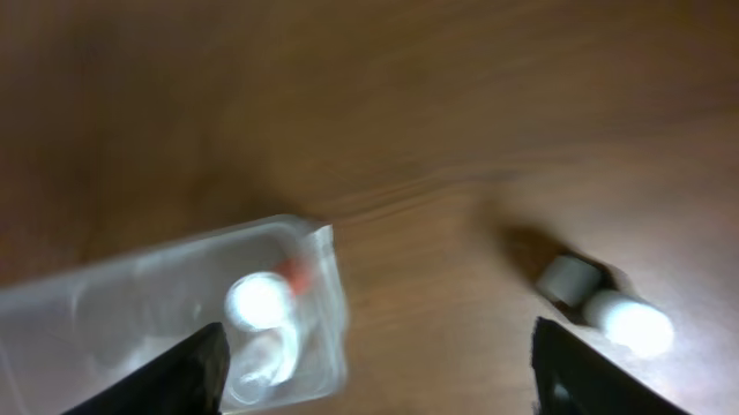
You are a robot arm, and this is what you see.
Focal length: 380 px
**The gripper needs to line up with the container near (94, 321); what side-to-side move does that take? (in inches)**
11.4 inches to the left

**Tell me how much farther the gripper must advance to line up with the container near (94, 321). (in inches)**
about 9.1 inches

